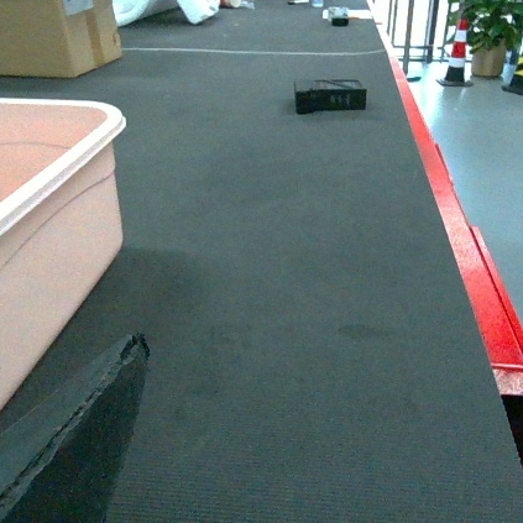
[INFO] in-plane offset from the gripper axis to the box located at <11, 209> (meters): left 0.182, down 0.063
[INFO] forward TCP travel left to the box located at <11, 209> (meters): 0.185
